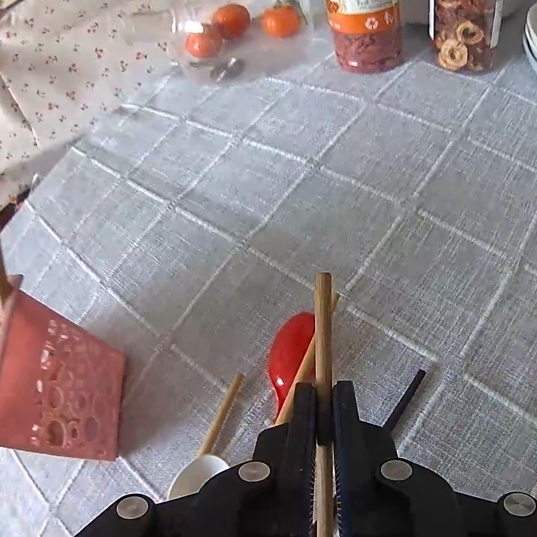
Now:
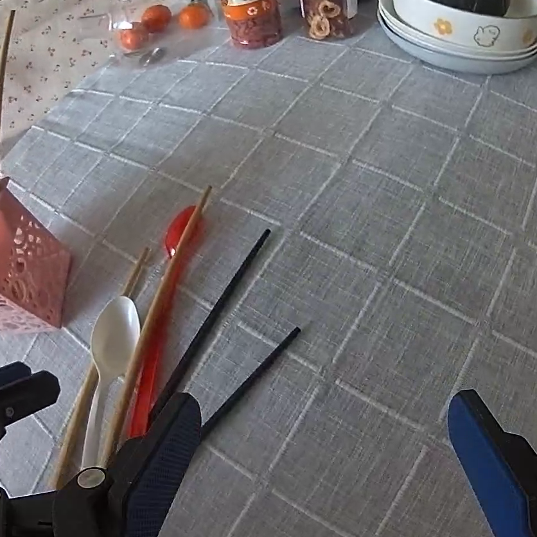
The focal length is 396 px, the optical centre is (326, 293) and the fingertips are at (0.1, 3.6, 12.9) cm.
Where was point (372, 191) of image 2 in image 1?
out of view
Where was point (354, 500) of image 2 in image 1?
out of view
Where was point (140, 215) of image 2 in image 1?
[227, 316]
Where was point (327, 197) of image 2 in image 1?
[497, 322]
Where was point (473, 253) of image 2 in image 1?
out of view
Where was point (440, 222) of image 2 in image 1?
out of view
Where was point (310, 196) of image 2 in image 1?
[475, 318]
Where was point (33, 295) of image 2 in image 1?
[77, 431]
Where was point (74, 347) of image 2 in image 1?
[139, 490]
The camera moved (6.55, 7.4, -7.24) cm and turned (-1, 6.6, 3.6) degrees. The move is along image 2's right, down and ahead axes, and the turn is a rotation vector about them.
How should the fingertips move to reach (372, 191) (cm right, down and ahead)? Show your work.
Same point in image 1: out of view, so can't triangulate
Depth ≈ 27.0 cm
Right of the camera ≈ 3.3 cm
Down from the camera ≈ -7.2 cm
From the fingertips = (right, down, depth) − fingertips = (3.3, -7.2, 27.0) − (0.1, 3.6, 12.9) = (3.2, -10.8, 14.1) cm
Between the fingers? no
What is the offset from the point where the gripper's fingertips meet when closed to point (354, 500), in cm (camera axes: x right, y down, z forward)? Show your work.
Same point in image 1: out of view, so can't triangulate
Depth ≈ 19.5 cm
Right of the camera ≈ 1.6 cm
Down from the camera ≈ 11.3 cm
From the fingertips = (right, down, depth) − fingertips = (1.6, 11.3, 19.5) − (0.1, 3.6, 12.9) = (1.5, 7.7, 6.6) cm
Between the fingers? no
